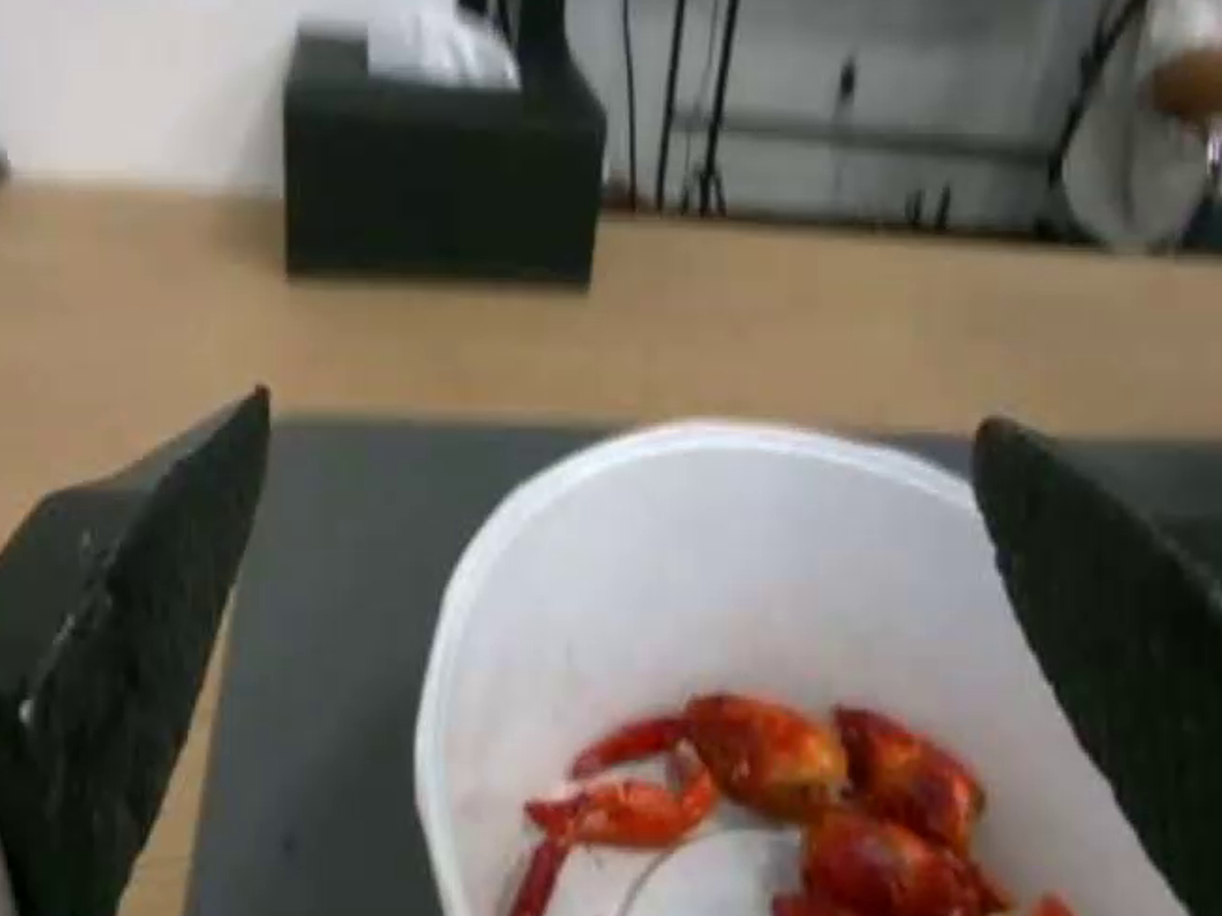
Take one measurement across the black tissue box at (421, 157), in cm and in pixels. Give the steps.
Real span ~ 19.5 cm
Edges: (286, 152), (601, 164)
Apparent span = sqrt((601 - 286)**2 + (164 - 152)**2) = 315 px
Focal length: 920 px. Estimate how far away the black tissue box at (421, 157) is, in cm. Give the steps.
Distance = focal length * real span / apparent span = 920 * 19.5 / 315 = 57.0 cm
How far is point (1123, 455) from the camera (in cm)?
55.2
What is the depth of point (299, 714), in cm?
34.1
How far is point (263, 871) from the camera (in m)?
0.294
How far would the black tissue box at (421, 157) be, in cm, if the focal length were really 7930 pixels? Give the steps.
Distance = focal length * real span / apparent span = 7930 * 19.5 / 315 = 490.9 cm
